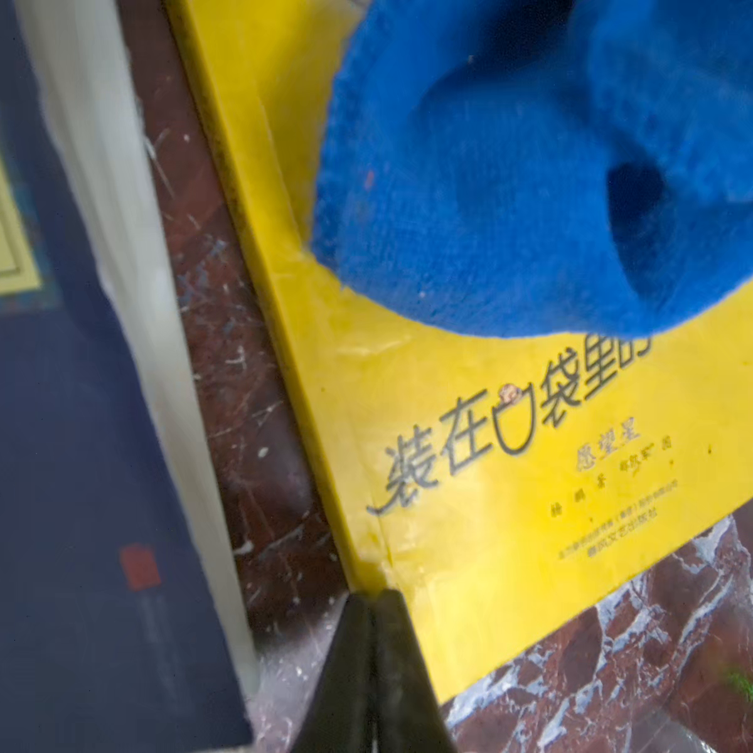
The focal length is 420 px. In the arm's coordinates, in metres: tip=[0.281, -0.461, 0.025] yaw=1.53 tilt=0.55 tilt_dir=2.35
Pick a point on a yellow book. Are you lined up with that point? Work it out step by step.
Yellow book: pixel (521, 466)
Going straight down, the gripper lands at: (371, 607)
Gap right in the picture: about 0.040 m
Gap up in the picture: about 0.027 m
Picture right, in the arm's axes = (cos(yaw), sin(yaw)) = (cos(1.53), sin(1.53)) = (0.041, 0.999)
Picture up, in the arm's axes = (-sin(yaw), cos(yaw)) = (-0.999, 0.041)
Move = gap right * picture right + gap up * picture up = 0.040 * (0.041, 0.999) + 0.027 * (-0.999, 0.041) = (-0.025, 0.041) m
Goal = tip + move = (0.281, -0.461) + (-0.025, 0.041) = (0.256, -0.420) m
Distance to move = sqrt((-0.025)^2 + 0.041^2) = 0.048 m
Lined up (within 0.02 m)? 0.048 >= 0.02, so no
